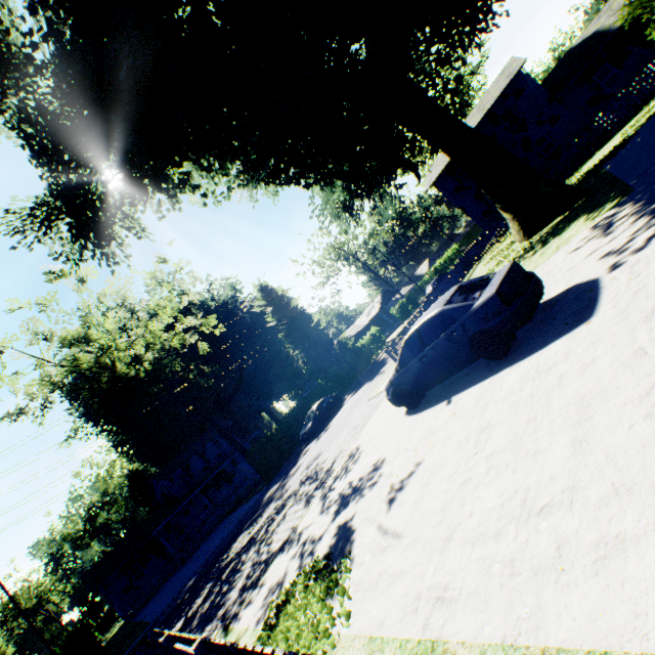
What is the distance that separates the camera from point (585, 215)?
10.1 m

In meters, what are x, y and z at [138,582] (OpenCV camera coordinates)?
(-19.03, 25.73, 33.00)

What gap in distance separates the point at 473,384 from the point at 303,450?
762 inches

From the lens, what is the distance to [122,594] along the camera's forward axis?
32031 mm

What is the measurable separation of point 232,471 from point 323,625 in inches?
1723

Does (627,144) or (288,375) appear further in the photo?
(288,375)

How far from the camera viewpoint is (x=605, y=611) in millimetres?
2012

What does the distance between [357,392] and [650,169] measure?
19798mm

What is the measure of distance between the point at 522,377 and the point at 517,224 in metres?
12.8

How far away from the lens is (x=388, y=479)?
6500 mm

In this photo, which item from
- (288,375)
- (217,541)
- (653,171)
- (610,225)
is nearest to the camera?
(610,225)

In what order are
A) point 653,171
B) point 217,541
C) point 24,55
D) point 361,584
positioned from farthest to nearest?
point 217,541
point 24,55
point 653,171
point 361,584

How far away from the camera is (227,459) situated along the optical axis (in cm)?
3916

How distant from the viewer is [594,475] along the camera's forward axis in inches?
111

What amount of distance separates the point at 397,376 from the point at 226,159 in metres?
15.9

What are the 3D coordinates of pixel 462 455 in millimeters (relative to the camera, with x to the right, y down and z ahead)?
(2005, 1913, 4879)

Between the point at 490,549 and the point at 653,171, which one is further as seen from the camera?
the point at 653,171

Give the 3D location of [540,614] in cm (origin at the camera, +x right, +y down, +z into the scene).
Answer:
(150, 201, 230)

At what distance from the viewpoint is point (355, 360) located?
37.9 m

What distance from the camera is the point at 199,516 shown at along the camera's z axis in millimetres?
38719

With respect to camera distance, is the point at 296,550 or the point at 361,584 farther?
the point at 296,550

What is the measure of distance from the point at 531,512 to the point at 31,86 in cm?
1863

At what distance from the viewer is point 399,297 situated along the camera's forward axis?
79812 mm
